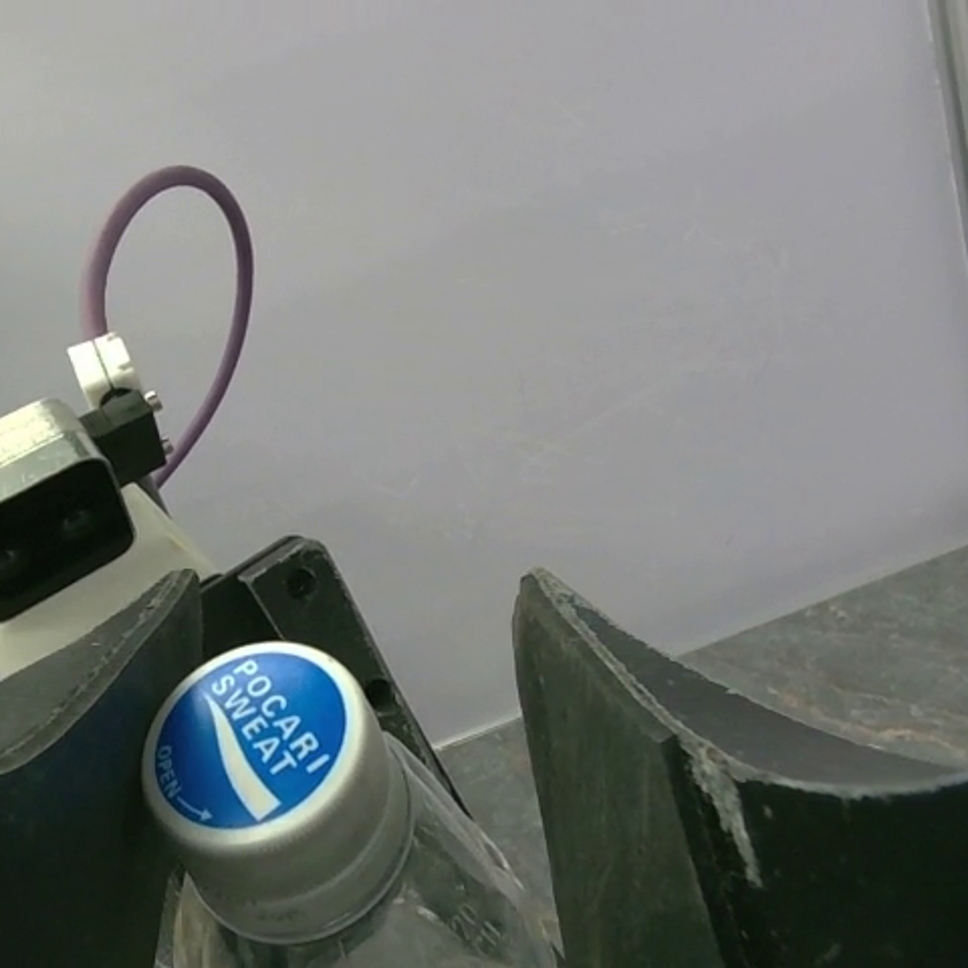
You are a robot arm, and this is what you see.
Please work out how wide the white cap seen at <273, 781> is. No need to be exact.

~1 inch

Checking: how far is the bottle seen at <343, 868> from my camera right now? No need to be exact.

~4 inches

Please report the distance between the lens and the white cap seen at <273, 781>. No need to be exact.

~4 inches

